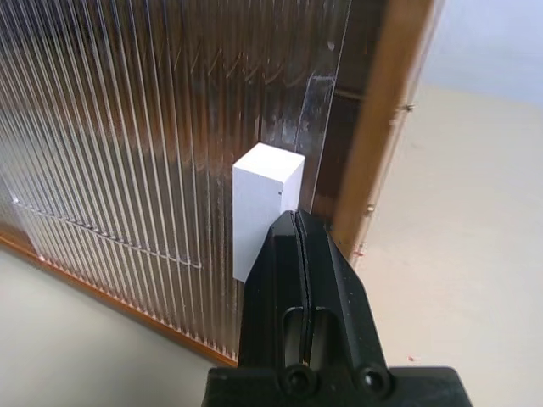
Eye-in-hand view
the depth at the spot at pixel (255,381) in inches? Roughly is fine. Number only. -> 2
Depth-wise, which is further back, the spot at pixel (213,63) or the spot at pixel (114,241)? -> spot at pixel (114,241)
Work out how far the white rectangular handle at (265,209) is from the camera's viewpoint. I need it in inches. Roughly is fine. Number only. -> 4
